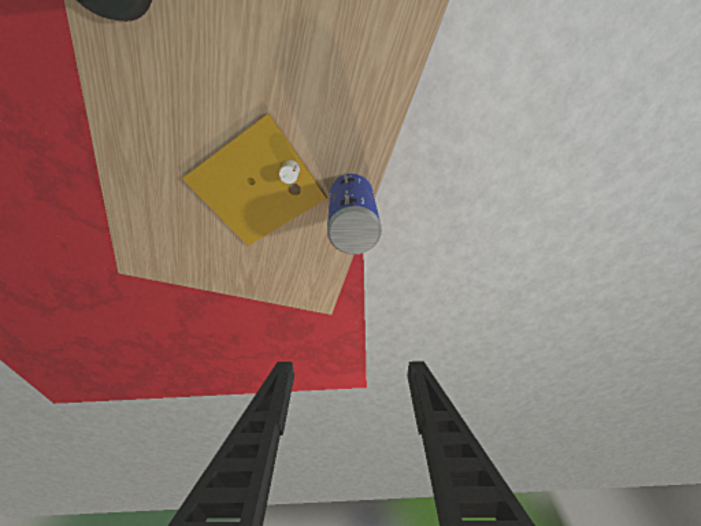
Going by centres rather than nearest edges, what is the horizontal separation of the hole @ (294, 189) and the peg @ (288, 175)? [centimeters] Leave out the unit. 3.0
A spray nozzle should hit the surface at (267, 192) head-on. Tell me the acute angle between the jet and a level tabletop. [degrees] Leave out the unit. 90
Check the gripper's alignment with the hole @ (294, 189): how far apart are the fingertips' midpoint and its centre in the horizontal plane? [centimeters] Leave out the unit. 9.5
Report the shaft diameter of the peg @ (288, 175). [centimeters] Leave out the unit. 2.3
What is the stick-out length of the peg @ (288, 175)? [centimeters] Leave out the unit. 2.7
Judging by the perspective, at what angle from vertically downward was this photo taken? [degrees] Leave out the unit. 36
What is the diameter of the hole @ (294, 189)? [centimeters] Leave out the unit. 1.9
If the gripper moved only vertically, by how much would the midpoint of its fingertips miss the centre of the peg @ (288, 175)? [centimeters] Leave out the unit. 8.1
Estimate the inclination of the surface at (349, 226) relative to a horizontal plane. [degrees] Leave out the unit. 0
